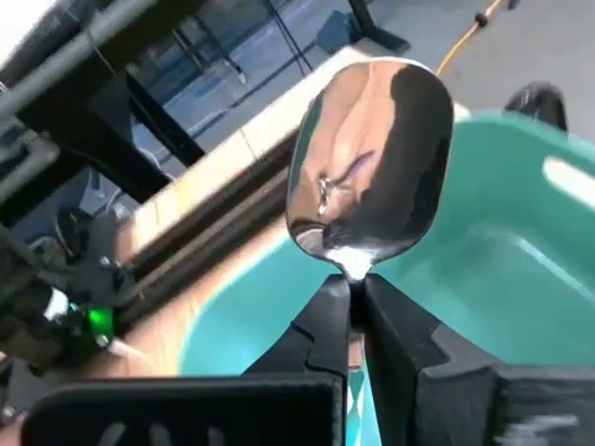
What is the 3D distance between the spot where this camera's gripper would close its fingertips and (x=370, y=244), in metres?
0.02

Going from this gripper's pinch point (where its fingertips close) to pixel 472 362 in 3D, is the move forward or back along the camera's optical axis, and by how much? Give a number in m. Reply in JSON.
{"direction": "back", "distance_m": 0.049}

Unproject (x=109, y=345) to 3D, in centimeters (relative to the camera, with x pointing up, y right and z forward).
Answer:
(-10.2, -15.6, 34.1)

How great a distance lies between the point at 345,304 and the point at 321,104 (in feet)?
0.15

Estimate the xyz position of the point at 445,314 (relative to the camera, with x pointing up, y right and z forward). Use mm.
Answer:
(-49, 80, 214)

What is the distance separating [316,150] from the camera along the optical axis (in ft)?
0.31

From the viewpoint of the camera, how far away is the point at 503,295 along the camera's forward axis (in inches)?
7.92

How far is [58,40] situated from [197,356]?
592 mm

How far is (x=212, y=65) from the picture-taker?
2.72m

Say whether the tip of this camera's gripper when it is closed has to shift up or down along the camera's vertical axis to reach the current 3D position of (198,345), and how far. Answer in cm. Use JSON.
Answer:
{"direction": "down", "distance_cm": 4.2}

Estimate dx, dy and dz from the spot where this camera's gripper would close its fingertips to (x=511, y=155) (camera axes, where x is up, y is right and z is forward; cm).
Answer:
(5.0, 8.1, 6.8)

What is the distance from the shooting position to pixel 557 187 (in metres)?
0.17

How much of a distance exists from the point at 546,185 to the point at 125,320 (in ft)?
1.10

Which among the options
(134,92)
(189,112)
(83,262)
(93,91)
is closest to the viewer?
(83,262)

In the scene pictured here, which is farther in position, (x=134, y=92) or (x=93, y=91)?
(x=134, y=92)

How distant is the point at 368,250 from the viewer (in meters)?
0.10

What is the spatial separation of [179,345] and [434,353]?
0.29 meters

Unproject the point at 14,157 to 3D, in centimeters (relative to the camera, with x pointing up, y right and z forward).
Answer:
(9.7, -42.0, 61.2)

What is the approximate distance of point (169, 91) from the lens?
2.62 metres

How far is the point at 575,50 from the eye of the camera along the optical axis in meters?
1.39

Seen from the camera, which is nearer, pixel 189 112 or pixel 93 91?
pixel 93 91

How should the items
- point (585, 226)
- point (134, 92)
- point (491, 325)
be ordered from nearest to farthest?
point (585, 226) < point (491, 325) < point (134, 92)

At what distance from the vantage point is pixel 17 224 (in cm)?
62.2

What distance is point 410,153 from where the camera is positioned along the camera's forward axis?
9.2 centimetres

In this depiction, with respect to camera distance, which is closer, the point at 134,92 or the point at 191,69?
the point at 134,92

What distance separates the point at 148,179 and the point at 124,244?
10.67 inches

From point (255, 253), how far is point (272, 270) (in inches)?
4.95
